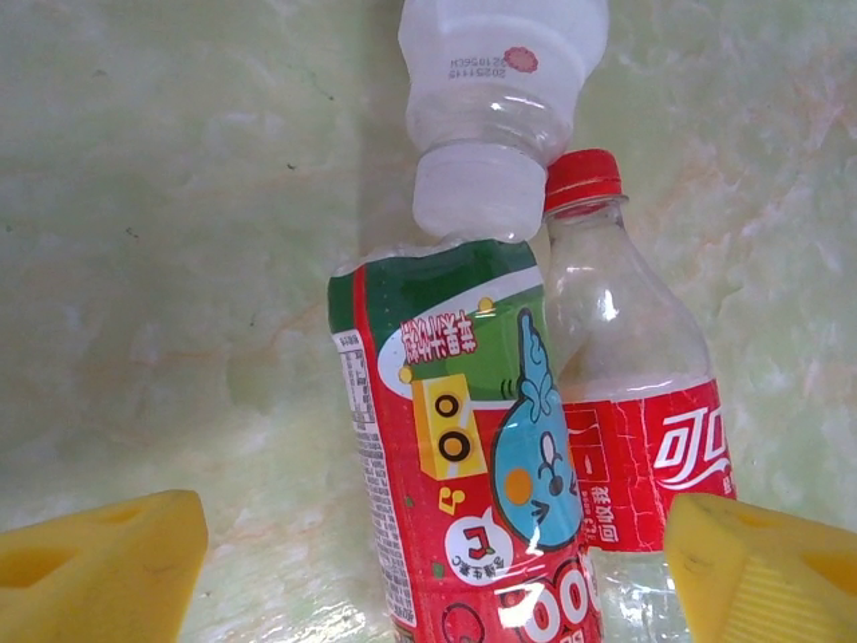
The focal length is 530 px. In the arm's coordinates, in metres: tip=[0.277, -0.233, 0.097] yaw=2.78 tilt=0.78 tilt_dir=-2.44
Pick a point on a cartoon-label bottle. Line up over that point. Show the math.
Cartoon-label bottle: at (455, 497)
Where the gripper would land: (352, 457)
Offset right in the picture ≈ 0.019 m
Offset up in the picture ≈ -0.008 m
Picture right, in the arm's axes = (cos(yaw), sin(yaw)) = (cos(2.78), sin(2.78)) = (-0.935, 0.354)
Picture up, in the arm's axes = (-sin(yaw), cos(yaw)) = (-0.354, -0.935)
Move = offset right · picture right + offset up · picture up = 0.019 · (-0.935, 0.354) + (-0.008) · (-0.354, -0.935) = (-0.015, 0.014) m
Target = tip + move = (0.277, -0.233) + (-0.015, 0.014) = (0.262, -0.219) m
Length of the move = √((-0.015)² + 0.014²) = 0.021 m
Lined up already (within 0.02 m)? 0.021 ≥ 0.02, so no
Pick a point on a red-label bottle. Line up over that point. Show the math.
Red-label bottle: at (643, 444)
Where the gripper would land: (352, 457)
Offset right in the picture ≈ 0.081 m
Offset up in the picture ≈ 0.004 m
Picture right, in the arm's axes = (cos(yaw), sin(yaw)) = (cos(2.78), sin(2.78)) = (-0.935, 0.354)
Picture up, in the arm's axes = (-sin(yaw), cos(yaw)) = (-0.354, -0.935)
Move = offset right · picture right + offset up · picture up = 0.081 · (-0.935, 0.354) + 0.004 · (-0.354, -0.935) = (-0.077, 0.025) m
Target = tip + move = (0.277, -0.233) + (-0.077, 0.025) = (0.200, -0.208) m
Length of the move = √((-0.077)² + 0.025²) = 0.081 m
Lined up already (within 0.02 m)? 0.081 ≥ 0.02, so no
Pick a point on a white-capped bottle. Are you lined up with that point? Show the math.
White-capped bottle: at (496, 94)
Where the gripper would land: (352, 457)
Offset right in the picture ≈ 0.029 m
Offset up in the picture ≈ 0.099 m
Picture right, in the arm's axes = (cos(yaw), sin(yaw)) = (cos(2.78), sin(2.78)) = (-0.935, 0.354)
Picture up, in the arm's axes = (-sin(yaw), cos(yaw)) = (-0.354, -0.935)
Move = offset right · picture right + offset up · picture up = 0.029 · (-0.935, 0.354) + 0.099 · (-0.354, -0.935) = (-0.062, -0.082) m
Target = tip + move = (0.277, -0.233) + (-0.062, -0.082) = (0.215, -0.315) m
Length of the move = √((-0.062)² + (-0.082)²) = 0.103 m
Lined up (within 0.02 m)? 0.103 ≥ 0.02, so no
